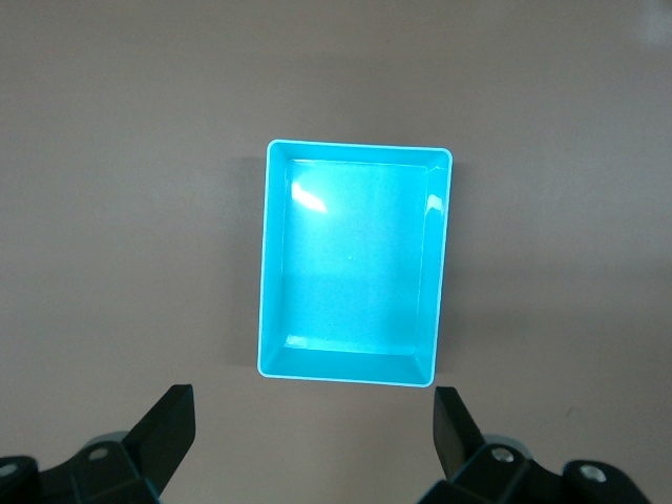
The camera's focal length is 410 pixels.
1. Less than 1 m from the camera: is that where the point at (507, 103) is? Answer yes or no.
yes
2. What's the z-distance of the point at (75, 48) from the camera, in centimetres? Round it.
62 cm
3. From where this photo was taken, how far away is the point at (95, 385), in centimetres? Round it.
66 cm
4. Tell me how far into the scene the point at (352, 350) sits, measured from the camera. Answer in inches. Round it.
26 in
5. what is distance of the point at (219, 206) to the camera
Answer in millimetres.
634 mm
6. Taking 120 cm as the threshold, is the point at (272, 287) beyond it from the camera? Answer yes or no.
no
